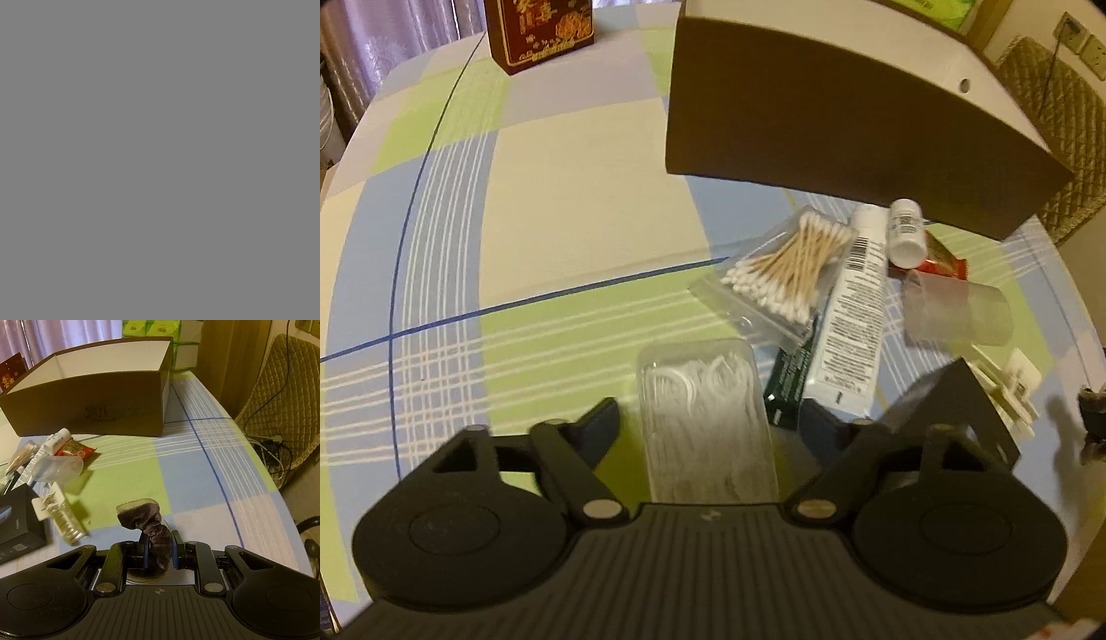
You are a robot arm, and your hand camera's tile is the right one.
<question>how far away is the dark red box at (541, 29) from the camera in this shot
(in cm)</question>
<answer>The dark red box at (541, 29) sits about 24.1cm away.</answer>
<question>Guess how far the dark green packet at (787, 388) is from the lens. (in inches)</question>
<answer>I'd say 7.5in.</answer>
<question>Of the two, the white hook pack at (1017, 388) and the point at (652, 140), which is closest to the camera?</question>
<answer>The white hook pack at (1017, 388) is closest.</answer>
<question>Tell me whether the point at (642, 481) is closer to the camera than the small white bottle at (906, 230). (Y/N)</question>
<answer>Y</answer>
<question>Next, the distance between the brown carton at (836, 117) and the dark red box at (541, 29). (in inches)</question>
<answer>Best guess: 11.4in.</answer>
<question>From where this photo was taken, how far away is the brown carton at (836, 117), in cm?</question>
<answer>Around 20.7cm.</answer>
